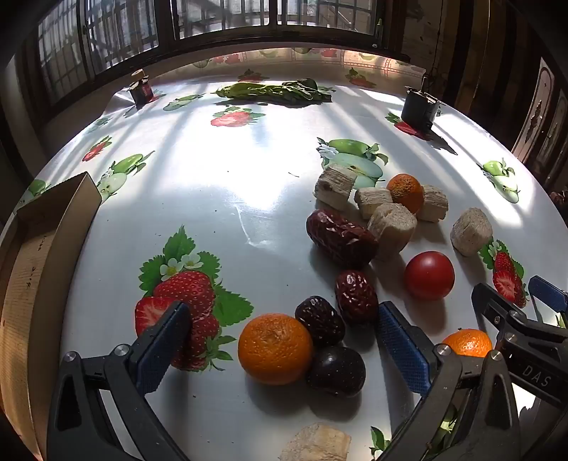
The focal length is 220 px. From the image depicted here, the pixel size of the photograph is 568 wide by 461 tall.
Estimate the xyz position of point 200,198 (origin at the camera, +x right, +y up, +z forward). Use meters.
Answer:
(-0.066, 0.032, 0.164)

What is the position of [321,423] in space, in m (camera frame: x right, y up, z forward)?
(0.019, -0.089, 0.076)

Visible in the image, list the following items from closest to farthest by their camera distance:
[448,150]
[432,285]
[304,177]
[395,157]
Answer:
1. [432,285]
2. [304,177]
3. [395,157]
4. [448,150]

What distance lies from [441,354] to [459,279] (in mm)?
94

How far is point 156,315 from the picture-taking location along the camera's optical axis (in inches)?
4.27

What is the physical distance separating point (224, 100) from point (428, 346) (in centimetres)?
41.4

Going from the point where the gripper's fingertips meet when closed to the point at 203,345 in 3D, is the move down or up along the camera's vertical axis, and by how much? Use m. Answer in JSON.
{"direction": "down", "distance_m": 0.022}

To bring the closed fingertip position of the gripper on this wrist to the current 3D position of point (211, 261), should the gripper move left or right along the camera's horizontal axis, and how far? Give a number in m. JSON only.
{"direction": "left", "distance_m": 0.044}

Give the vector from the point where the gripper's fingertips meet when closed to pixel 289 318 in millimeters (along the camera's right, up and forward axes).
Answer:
(3, 0, -40)

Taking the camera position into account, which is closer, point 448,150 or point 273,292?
point 273,292

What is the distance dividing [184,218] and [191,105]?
30.0 cm

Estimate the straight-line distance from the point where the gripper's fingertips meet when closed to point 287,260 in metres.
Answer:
0.022

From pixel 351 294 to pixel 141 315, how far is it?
0.401 feet

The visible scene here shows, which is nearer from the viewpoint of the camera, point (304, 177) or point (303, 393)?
point (303, 393)

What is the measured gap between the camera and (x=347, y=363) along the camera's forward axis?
7.8 centimetres

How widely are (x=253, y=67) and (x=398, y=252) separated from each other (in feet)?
1.800

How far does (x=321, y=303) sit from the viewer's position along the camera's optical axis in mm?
100

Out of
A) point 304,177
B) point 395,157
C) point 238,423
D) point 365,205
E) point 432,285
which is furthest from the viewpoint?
point 395,157

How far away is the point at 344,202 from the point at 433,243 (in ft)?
0.259

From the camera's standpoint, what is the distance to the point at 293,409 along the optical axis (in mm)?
82

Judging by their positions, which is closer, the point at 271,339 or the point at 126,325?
the point at 271,339

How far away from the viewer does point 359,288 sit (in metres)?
0.102

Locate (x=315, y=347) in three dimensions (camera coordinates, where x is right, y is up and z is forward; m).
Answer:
(0.016, -0.052, 0.094)

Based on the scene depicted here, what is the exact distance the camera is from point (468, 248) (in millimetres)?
121

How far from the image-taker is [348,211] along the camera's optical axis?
157 mm

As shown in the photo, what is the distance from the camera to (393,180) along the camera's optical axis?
14.6cm

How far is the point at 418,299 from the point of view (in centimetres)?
11.3
